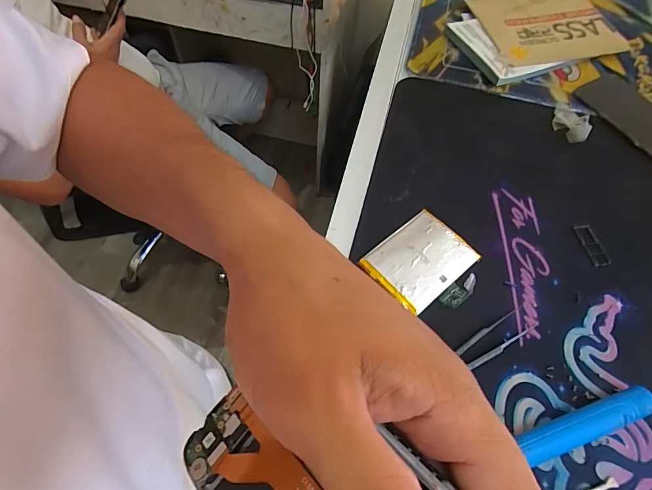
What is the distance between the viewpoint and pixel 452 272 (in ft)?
0.999

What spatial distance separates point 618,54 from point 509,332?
0.400 metres

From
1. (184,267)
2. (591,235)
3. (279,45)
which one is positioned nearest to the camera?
(591,235)

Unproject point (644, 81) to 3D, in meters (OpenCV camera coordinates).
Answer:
(0.371, -0.190, 0.441)

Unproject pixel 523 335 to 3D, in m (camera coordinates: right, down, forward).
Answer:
(0.147, 0.068, 0.283)

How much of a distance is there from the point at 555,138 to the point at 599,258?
0.139 meters

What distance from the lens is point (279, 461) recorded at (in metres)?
0.144

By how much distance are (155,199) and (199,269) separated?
4.158 ft

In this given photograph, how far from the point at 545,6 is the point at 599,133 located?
208mm

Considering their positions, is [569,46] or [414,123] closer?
[414,123]

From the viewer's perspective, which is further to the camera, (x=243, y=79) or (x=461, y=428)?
(x=243, y=79)

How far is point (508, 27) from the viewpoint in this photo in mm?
472

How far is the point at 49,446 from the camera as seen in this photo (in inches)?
5.87

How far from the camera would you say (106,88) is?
0.235 metres

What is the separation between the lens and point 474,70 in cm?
43.5

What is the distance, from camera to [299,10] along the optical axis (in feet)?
3.270

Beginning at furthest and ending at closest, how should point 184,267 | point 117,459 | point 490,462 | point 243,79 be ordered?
point 184,267 > point 243,79 > point 117,459 > point 490,462

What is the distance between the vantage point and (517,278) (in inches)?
12.17

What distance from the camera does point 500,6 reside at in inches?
19.19

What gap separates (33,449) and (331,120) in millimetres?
1318

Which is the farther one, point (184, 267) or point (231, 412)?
point (184, 267)

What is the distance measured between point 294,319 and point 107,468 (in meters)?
0.135

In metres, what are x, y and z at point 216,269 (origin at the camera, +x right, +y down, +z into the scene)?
(-0.407, 0.091, 1.401)
